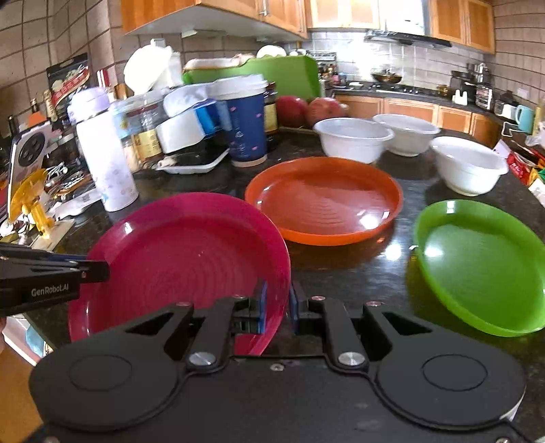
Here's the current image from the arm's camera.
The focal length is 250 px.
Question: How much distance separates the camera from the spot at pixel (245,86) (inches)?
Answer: 14.0 in.

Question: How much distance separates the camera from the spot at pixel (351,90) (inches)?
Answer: 91.0 in.

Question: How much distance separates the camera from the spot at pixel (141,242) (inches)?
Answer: 8.4 in.

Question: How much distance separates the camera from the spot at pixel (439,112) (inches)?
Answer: 83.7 in.

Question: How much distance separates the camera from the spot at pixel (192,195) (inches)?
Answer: 8.7 in.

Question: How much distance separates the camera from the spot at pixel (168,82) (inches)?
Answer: 18.4 in.

